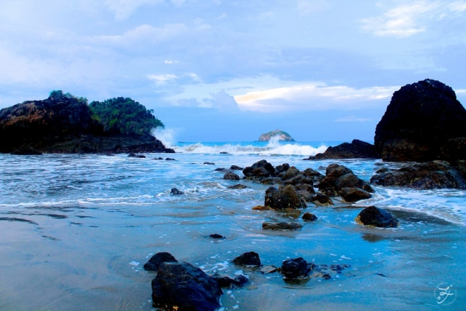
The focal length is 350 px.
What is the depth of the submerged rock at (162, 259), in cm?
407.8
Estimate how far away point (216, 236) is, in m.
5.547
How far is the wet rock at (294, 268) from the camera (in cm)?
388.1
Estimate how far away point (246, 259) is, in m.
4.250
